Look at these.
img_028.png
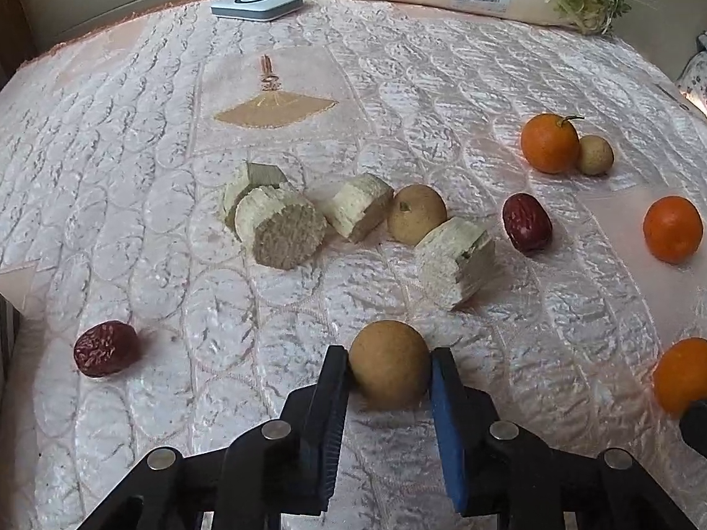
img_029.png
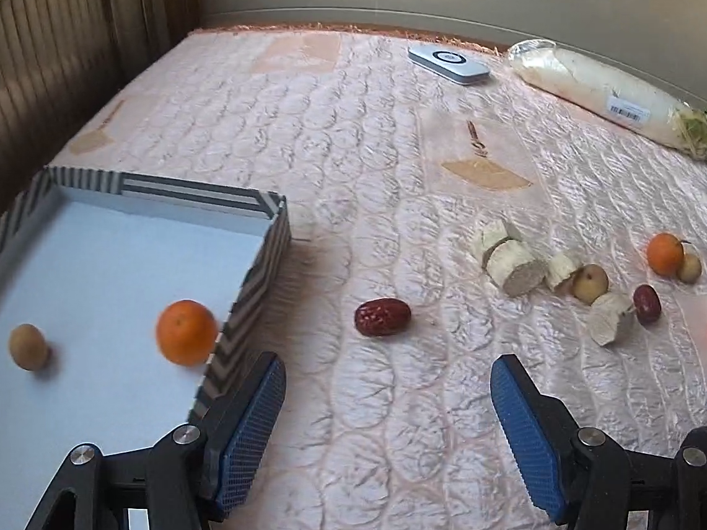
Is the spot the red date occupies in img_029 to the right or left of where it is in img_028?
left

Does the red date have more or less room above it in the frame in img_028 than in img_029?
less

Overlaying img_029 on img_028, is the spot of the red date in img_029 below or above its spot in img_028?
below

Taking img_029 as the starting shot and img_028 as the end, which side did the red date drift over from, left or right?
left

